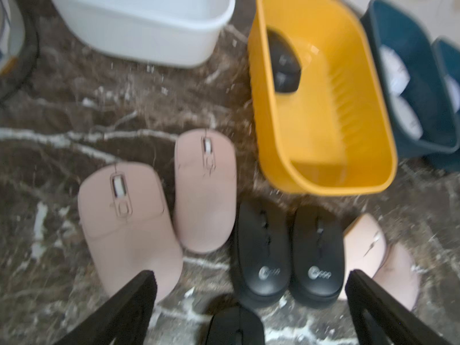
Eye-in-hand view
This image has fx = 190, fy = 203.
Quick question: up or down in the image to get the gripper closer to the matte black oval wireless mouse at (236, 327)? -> Down.
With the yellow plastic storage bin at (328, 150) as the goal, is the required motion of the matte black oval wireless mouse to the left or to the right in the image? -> Right.
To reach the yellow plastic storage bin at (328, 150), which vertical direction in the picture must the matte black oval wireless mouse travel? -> Up.
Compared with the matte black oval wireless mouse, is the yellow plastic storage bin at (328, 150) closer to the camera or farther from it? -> Farther.
